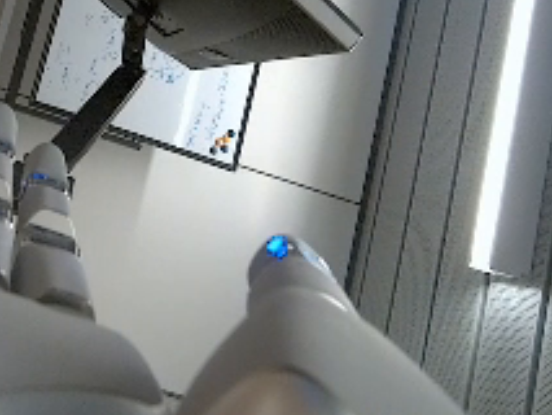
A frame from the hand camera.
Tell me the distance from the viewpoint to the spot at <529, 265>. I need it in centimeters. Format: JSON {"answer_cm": 191.4}
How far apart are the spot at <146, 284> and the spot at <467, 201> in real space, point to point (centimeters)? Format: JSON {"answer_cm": 111.1}
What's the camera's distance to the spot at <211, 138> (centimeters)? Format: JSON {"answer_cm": 207.6}
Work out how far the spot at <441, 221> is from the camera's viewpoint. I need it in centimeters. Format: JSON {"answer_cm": 222.1}
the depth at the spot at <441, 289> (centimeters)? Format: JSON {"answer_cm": 215.5}
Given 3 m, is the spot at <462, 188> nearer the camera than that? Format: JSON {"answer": true}
